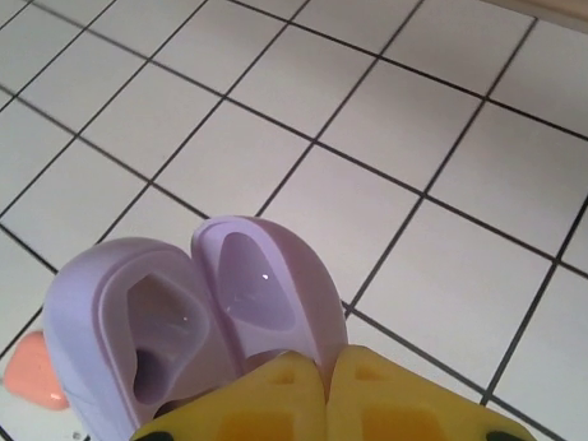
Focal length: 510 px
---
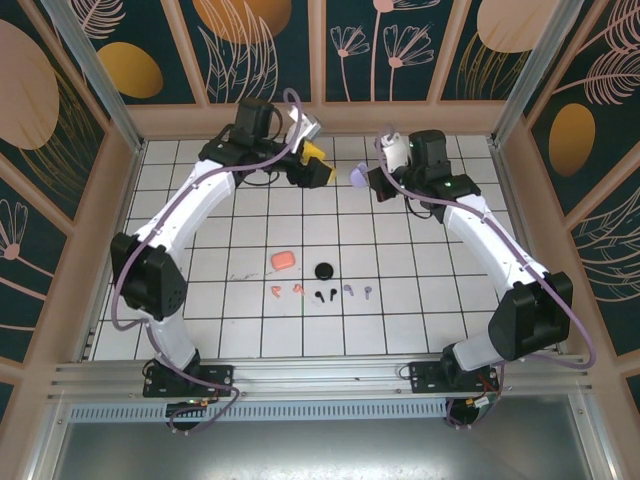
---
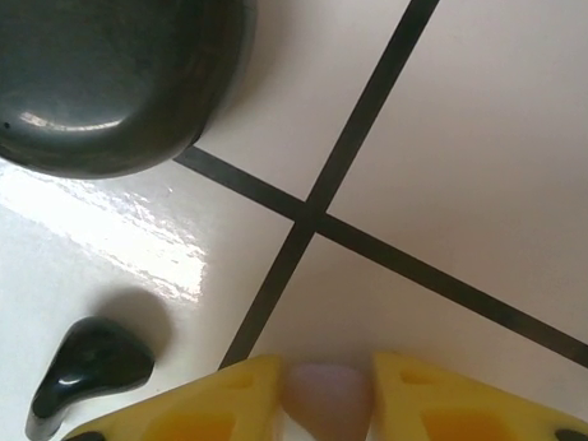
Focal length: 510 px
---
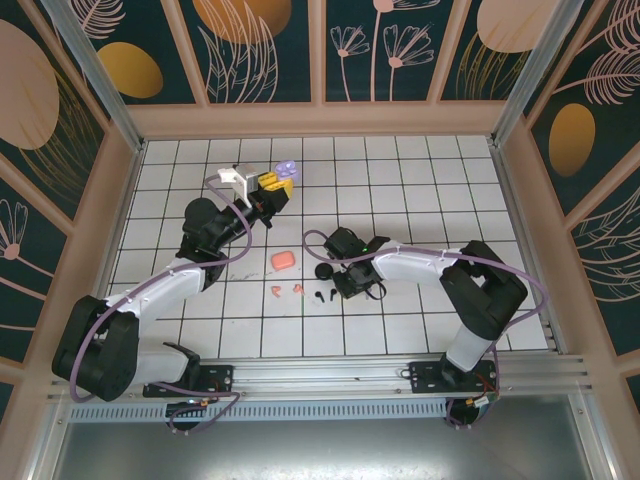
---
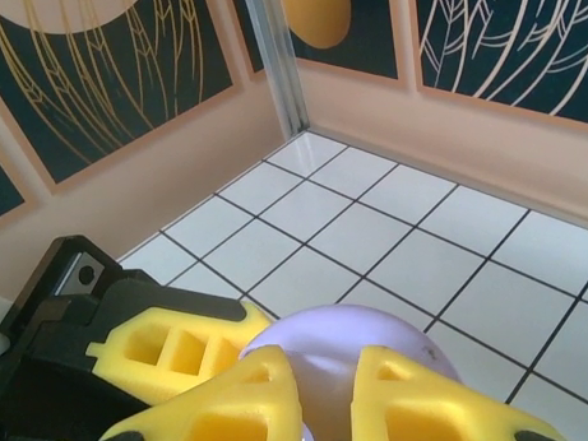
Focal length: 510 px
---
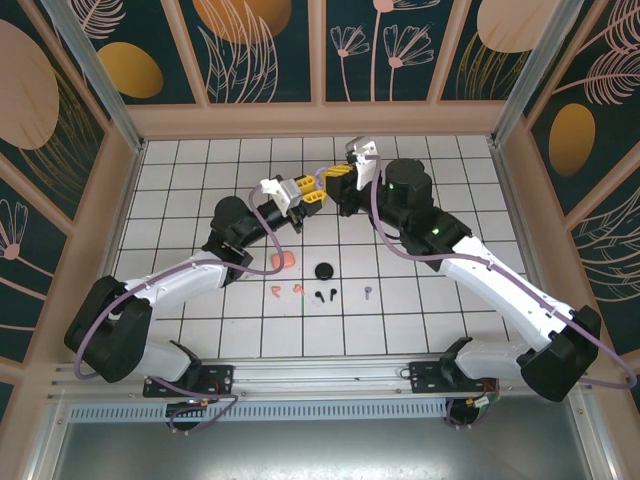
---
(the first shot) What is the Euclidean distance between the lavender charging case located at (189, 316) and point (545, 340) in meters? 0.290 meters
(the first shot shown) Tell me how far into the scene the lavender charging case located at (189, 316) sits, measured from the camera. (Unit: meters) 0.086 meters
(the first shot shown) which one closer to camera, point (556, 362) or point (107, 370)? point (107, 370)
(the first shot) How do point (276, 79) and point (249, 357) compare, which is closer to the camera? point (249, 357)
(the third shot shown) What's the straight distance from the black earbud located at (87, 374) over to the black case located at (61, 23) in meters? 0.057 meters
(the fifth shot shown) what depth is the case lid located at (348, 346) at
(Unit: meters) 0.098 meters
